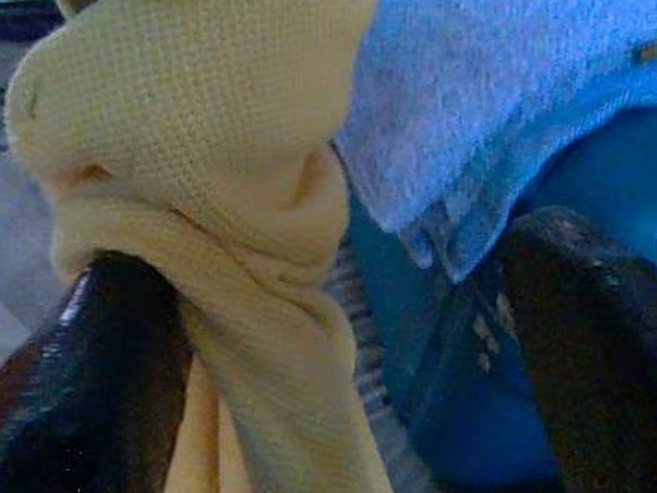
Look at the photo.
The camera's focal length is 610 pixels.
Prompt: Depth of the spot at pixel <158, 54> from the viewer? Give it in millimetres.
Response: About 68 millimetres

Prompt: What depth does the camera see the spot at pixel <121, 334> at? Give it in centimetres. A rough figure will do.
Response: About 7 centimetres

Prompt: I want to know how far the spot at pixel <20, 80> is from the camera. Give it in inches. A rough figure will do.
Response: About 3 inches

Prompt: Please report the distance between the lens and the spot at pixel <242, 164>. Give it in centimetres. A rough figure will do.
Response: About 8 centimetres

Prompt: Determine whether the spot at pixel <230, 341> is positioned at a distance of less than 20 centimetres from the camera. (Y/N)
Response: Y

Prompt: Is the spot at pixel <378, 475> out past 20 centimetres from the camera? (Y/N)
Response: N

